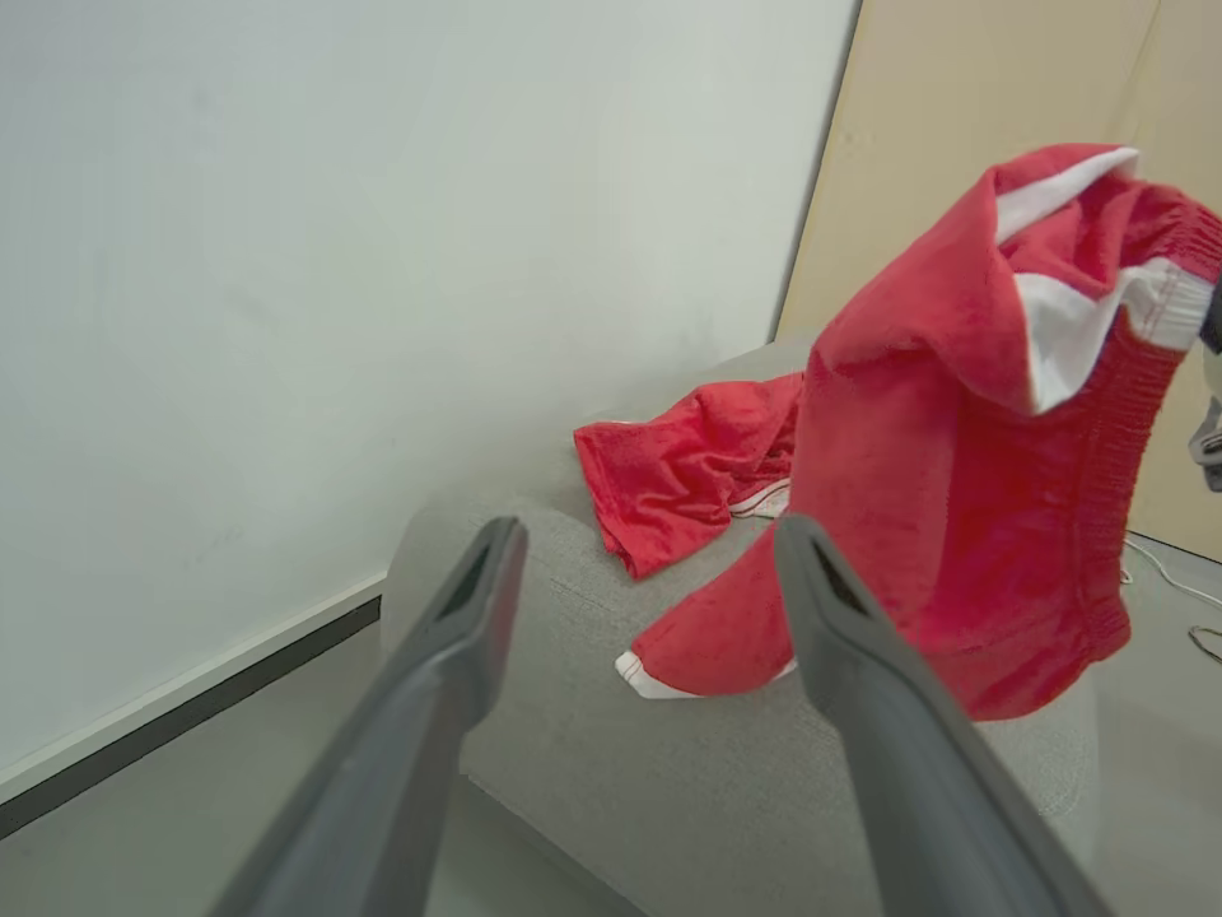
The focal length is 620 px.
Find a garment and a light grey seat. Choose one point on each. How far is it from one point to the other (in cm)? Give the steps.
Garment: pixel (990, 367), depth ≈ 15.0 cm
Light grey seat: pixel (685, 794), depth ≈ 40.8 cm
Difference across the image ≈ 23.9 cm
Depth difference = 40.8 - 15.0 = 25.8 cm
Straight-line distance = √(difference across the image² + depth difference²) = √(23.9² + 25.8²) = 35.2 cm
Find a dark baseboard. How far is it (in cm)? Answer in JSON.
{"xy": [97, 766], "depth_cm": 57.1}
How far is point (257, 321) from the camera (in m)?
0.56
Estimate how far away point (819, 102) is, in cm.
141.2
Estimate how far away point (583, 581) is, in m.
0.46
